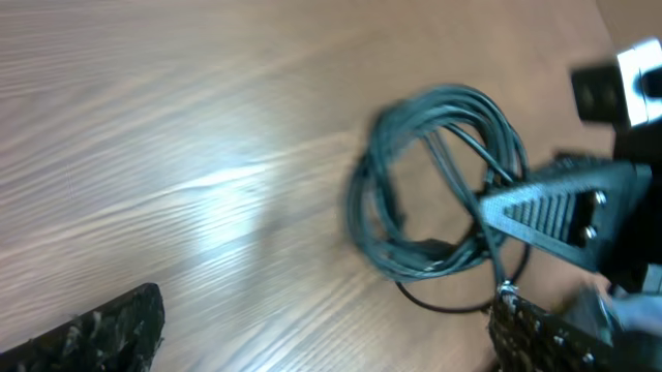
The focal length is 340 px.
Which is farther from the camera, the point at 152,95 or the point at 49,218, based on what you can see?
the point at 152,95

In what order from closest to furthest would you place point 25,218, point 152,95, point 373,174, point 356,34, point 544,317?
point 544,317
point 373,174
point 25,218
point 152,95
point 356,34

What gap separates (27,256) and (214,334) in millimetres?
172

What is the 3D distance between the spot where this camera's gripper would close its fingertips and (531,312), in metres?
0.05

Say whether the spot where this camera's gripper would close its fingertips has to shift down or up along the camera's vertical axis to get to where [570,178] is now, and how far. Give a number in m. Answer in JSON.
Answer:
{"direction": "up", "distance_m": 0.038}

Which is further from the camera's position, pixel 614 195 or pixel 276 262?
pixel 276 262

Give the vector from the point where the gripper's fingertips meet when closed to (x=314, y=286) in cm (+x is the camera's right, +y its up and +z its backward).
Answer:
(-1.8, -7.8, -28.0)

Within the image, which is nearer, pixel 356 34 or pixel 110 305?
pixel 110 305

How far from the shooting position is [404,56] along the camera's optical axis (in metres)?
0.49

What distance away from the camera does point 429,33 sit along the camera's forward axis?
516 mm

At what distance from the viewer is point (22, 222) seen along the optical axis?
283 millimetres

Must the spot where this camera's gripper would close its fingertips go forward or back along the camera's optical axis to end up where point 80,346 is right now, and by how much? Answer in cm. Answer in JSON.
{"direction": "back", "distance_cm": 3.1}

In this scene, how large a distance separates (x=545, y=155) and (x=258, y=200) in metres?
0.50

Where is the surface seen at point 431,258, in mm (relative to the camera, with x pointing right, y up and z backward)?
(58, -42, -194)

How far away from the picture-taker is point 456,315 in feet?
1.46

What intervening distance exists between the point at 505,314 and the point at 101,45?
1.329 ft

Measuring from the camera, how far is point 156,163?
33.2cm

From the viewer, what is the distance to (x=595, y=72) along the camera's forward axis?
0.665 feet

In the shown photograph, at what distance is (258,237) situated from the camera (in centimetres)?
36.0

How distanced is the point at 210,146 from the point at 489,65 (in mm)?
471

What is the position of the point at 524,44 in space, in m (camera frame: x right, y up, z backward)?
(0.353, 0.260, -0.610)

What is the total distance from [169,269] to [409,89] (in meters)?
0.38

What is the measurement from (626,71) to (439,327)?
34.9 centimetres

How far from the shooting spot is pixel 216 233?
0.34 m

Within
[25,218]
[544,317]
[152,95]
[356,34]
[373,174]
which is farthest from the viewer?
[356,34]

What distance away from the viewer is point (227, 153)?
1.186 feet

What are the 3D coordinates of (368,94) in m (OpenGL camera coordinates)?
(0.049, 0.123, -0.450)
